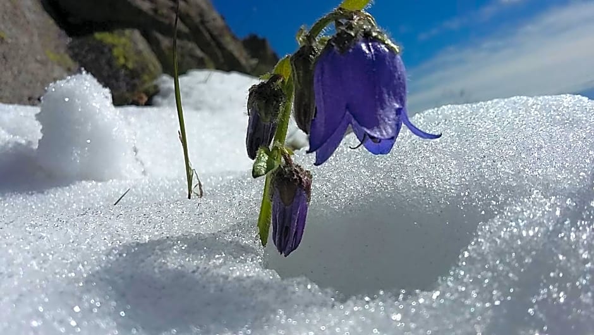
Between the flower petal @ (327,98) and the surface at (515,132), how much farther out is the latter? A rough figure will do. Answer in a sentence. That's about 2 in.
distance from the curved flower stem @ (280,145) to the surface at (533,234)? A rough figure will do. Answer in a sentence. That's roughly 3 in.
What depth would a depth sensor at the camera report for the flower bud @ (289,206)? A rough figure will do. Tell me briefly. About 10 in from the camera.
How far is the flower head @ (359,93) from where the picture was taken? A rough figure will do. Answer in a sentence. It's about 10 in away.
